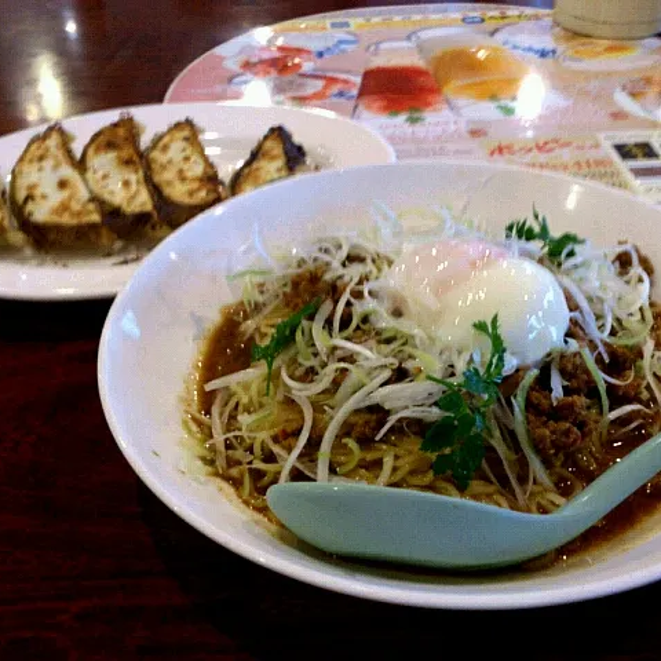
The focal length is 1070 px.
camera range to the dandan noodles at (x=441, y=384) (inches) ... 13
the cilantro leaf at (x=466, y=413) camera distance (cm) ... 32
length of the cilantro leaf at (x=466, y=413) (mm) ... 49
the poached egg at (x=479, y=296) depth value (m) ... 0.35
